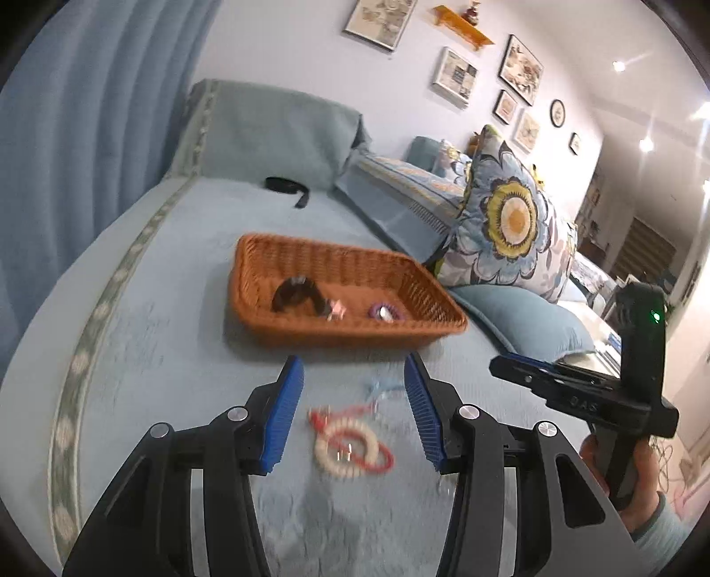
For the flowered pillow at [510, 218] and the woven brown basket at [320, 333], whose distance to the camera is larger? flowered pillow
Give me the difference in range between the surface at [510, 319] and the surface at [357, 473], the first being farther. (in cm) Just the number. 28.4
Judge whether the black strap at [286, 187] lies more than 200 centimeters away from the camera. No
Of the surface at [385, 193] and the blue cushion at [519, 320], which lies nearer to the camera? blue cushion at [519, 320]
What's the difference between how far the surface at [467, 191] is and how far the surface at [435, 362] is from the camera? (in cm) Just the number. 18.4
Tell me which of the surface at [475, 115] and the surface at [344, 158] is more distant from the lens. surface at [475, 115]
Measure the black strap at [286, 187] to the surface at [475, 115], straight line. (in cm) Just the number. 137.1
